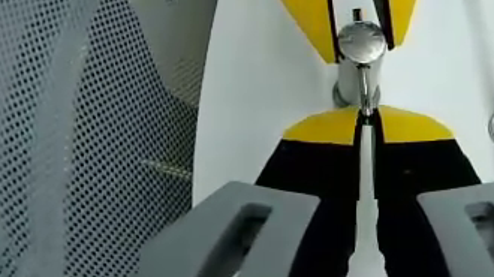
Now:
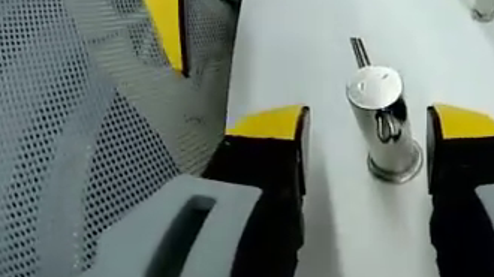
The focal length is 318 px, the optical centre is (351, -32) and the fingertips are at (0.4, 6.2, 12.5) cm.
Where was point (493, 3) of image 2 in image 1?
out of view
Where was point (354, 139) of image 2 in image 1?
[327, 67]
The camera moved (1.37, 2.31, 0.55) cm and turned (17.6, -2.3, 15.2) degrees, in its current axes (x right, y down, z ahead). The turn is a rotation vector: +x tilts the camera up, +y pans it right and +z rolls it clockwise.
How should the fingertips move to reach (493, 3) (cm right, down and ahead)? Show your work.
Match in image 1: out of view, so can't triangulate
Estimated depth ~ 19.3 cm
Right of the camera ~ 9.3 cm
Down from the camera ~ 2.3 cm
From the fingertips = (right, down, depth) - fingertips = (9.3, 2.3, 19.3) - (0.4, 6.2, 12.5) = (8.9, -3.9, 6.8) cm
Between the fingers? no
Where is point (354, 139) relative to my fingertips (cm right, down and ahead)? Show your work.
Match in image 1: (327, 67)
Lens distortion: too large to triangulate
Estimated depth ~ 14.7 cm
Right of the camera ~ 0.1 cm
Down from the camera ~ 8.8 cm
From the fingertips = (right, down, depth) - fingertips = (0.1, 8.8, 14.7) - (0.4, 6.2, 12.5) = (-0.3, 2.6, 2.2) cm
Between the fingers? no
